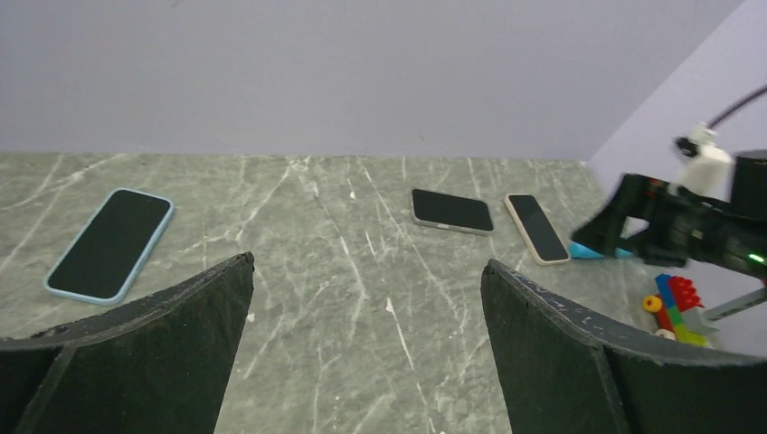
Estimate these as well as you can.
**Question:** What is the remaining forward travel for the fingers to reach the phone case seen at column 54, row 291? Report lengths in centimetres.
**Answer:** About 11.0 centimeters.

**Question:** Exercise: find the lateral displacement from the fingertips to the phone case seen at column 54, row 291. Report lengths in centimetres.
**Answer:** 33.4 centimeters left.

